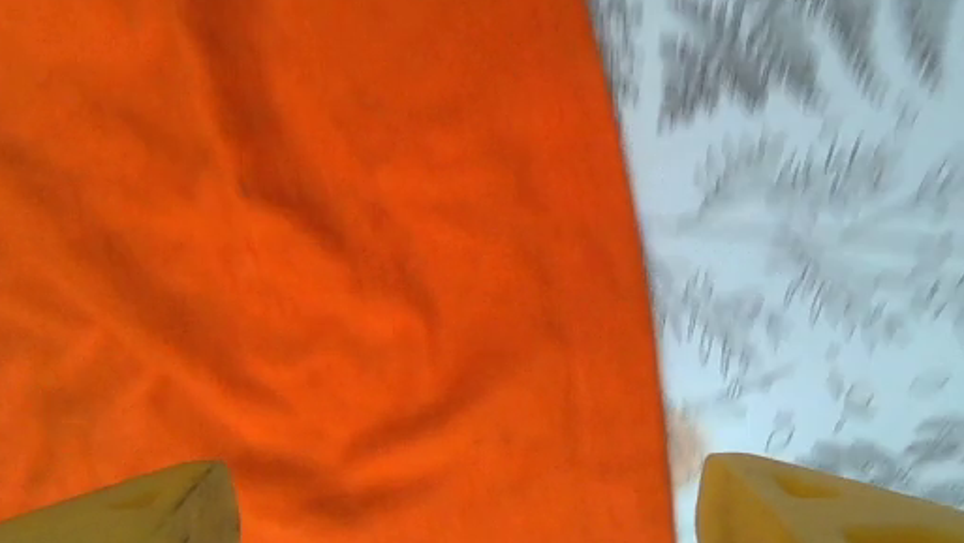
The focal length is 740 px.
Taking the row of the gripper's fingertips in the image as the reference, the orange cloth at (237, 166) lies above it.
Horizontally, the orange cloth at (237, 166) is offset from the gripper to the left.
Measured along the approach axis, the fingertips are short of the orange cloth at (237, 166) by 13.6 centimeters.
